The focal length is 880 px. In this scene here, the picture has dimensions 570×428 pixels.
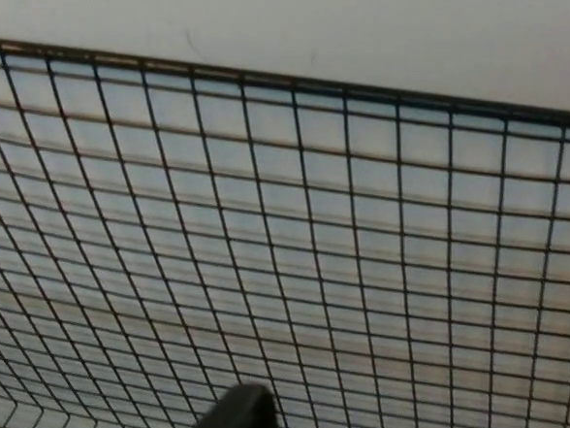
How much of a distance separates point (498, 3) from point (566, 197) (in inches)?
2.73

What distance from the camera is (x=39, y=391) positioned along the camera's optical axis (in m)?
0.428

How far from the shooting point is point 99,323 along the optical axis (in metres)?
0.366

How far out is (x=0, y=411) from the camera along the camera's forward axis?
0.454m

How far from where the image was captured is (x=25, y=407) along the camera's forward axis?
0.443 metres

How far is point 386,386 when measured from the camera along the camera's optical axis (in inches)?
13.12

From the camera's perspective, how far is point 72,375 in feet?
1.328

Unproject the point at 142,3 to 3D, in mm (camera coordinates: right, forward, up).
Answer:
(-34, 219, 50)

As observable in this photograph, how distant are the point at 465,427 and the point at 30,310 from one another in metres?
0.180

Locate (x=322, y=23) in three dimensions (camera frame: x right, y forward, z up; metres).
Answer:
(0.009, 0.202, 0.043)

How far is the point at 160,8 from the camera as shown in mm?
218

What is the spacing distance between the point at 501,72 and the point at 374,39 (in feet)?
0.098

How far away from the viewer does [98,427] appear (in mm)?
432

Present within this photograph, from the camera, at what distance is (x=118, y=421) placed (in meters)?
0.424

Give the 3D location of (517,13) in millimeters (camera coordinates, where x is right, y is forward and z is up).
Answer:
(49, 181, 42)
